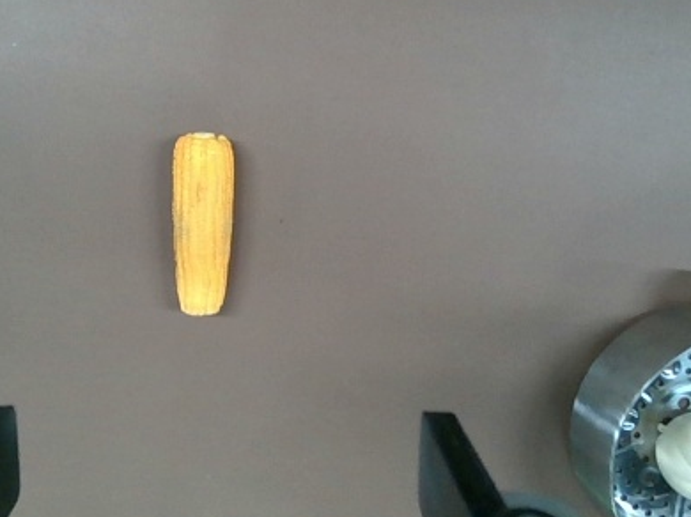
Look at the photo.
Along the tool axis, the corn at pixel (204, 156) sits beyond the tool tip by 0.405 m.
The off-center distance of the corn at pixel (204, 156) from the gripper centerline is 0.039 m to the left.
